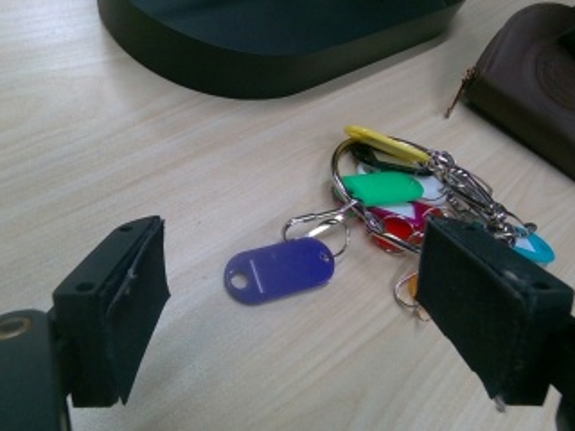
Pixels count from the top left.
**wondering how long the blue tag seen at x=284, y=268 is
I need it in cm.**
5

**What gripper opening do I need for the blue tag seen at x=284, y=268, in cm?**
2

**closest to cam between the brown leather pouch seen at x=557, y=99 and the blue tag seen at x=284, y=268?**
blue tag

